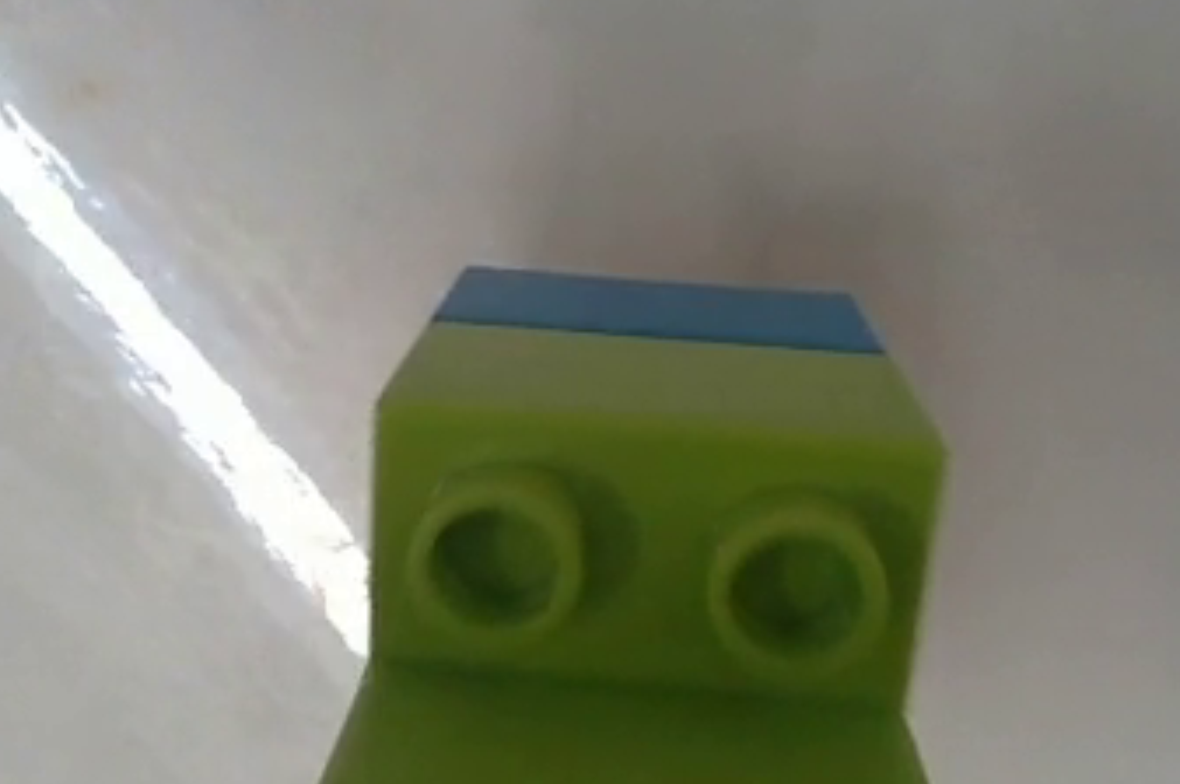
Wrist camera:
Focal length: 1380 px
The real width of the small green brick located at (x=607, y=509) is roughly 3cm.
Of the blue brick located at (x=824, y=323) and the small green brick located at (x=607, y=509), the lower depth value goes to the small green brick.
